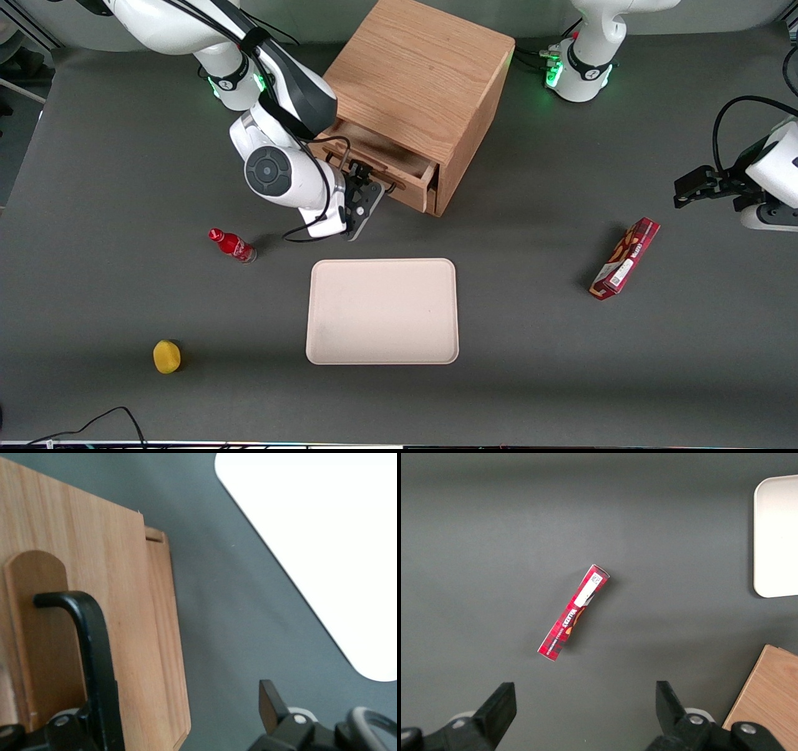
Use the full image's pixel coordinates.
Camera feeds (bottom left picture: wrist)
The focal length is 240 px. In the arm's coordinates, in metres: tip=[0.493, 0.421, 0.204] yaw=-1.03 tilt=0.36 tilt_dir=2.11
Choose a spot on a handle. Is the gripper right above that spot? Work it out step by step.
Handle: at (93, 646)
Spot straight below the gripper: (248, 618)
Error right in the picture ≈ -0.024 m
Error up in the picture ≈ 0.038 m, ignoring height (the point only appears below the landing spot because of the viewpoint)
Picture right, in the arm's axes = (cos(yaw), sin(yaw)) = (cos(-1.03), sin(-1.03)) = (0.515, -0.857)
Picture up, in the arm's axes = (-sin(yaw), cos(yaw)) = (0.857, 0.515)
Move = error right × picture right + error up × picture up = -0.024 × (0.515, -0.857) + 0.038 × (0.857, 0.515) = (0.020, 0.040) m
Goal = tip + move = (0.493, 0.421) + (0.020, 0.040) = (0.513, 0.461) m
Length of the move = √(0.020² + 0.040²) = 0.045 m
Lined up (within 0.02 m)? 0.045 ≥ 0.02, so no
